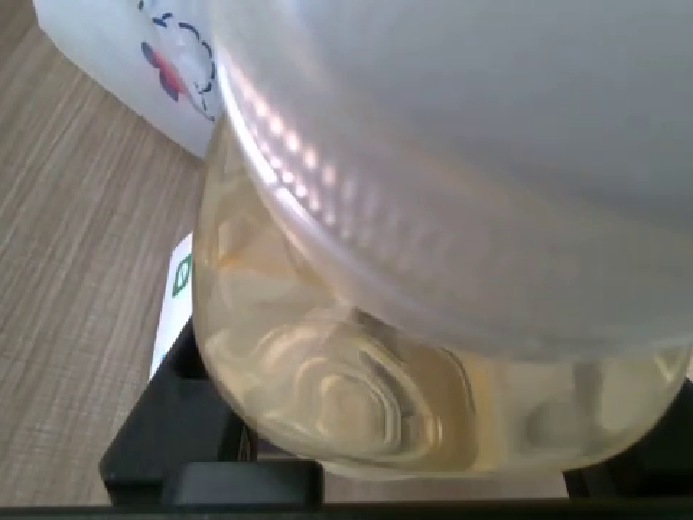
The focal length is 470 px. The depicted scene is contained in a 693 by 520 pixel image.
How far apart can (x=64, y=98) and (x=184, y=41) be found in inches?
3.06

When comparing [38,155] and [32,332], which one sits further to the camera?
[38,155]

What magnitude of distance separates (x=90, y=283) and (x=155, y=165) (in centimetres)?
8.2

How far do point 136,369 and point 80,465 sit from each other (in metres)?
0.043

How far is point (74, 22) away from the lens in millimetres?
228

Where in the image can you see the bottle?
(465, 259)

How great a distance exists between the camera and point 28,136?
0.228 meters

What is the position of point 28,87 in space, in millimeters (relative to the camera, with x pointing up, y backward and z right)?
(88, -239, -163)

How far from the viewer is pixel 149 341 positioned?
0.218 meters

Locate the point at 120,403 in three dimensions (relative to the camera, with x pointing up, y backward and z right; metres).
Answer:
(-0.061, -0.198, -0.095)

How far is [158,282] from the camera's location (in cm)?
23.3

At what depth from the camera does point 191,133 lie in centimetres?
25.7

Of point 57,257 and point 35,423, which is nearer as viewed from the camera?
point 35,423

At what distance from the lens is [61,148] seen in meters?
0.235

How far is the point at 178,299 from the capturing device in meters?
0.208

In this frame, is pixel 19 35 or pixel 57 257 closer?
pixel 57 257

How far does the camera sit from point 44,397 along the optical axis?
183mm

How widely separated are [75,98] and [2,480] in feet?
0.617
